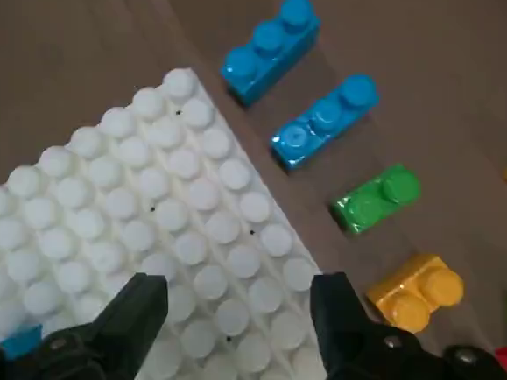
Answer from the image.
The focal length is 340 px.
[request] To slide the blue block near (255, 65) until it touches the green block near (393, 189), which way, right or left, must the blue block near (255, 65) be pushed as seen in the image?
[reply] right
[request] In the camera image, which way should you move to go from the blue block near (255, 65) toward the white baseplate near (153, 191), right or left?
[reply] left
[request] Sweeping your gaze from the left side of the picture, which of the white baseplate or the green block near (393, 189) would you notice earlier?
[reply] the white baseplate
